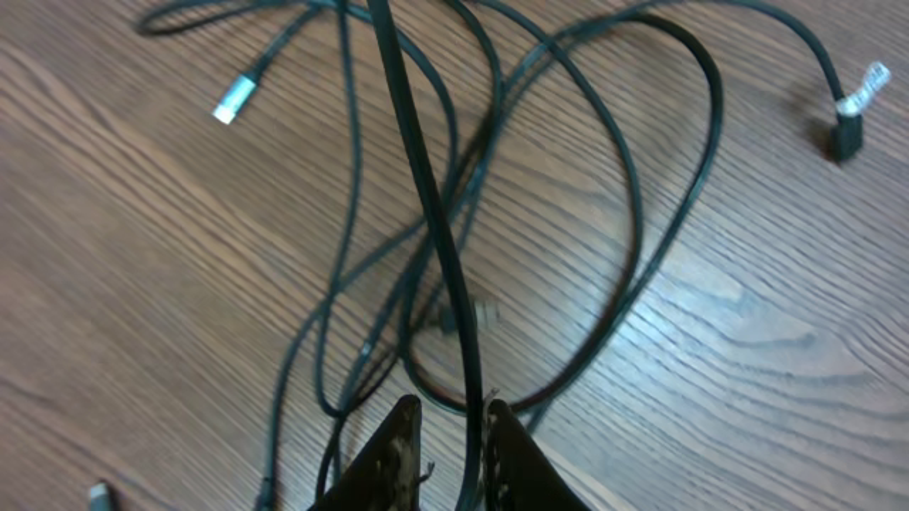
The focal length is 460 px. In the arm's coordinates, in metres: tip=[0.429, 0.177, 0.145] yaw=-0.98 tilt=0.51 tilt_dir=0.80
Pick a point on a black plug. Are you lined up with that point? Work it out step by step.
Black plug: at (847, 129)
Spot straight below the gripper: (486, 331)
Offset right in the picture ≈ 0.168 m
Offset up in the picture ≈ 0.098 m
Picture right, in the arm's axes = (cos(yaw), sin(yaw)) = (cos(-0.98), sin(-0.98)) = (0.557, -0.830)
Picture up, in the arm's axes = (-sin(yaw), cos(yaw)) = (0.830, 0.557)
Move = offset right · picture right + offset up · picture up = 0.168 · (0.557, -0.830) + 0.098 · (0.830, 0.557) = (0.175, -0.085) m
Goal = tip + move = (0.429, 0.177) + (0.175, -0.085) = (0.604, 0.092) m
Length of the move = √(0.175² + (-0.085)²) = 0.195 m
Lined up (within 0.02 m)? 0.195 ≥ 0.02, so no
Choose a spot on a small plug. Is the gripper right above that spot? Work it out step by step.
Small plug: at (237, 94)
Spot straight below the gripper: (486, 331)
Offset right in the picture ≈ -0.142 m
Offset up in the picture ≈ 0.131 m
Picture right, in the arm's axes = (cos(yaw), sin(yaw)) = (cos(-0.98), sin(-0.98)) = (0.557, -0.830)
Picture up, in the arm's axes = (-sin(yaw), cos(yaw)) = (0.830, 0.557)
Move = offset right · picture right + offset up · picture up = -0.142 · (0.557, -0.830) + 0.131 · (0.830, 0.557) = (0.030, 0.191) m
Goal = tip + move = (0.429, 0.177) + (0.030, 0.191) = (0.459, 0.368) m
Length of the move = √(0.030² + 0.191²) = 0.193 m
Lined up (within 0.02 m)? 0.193 ≥ 0.02, so no
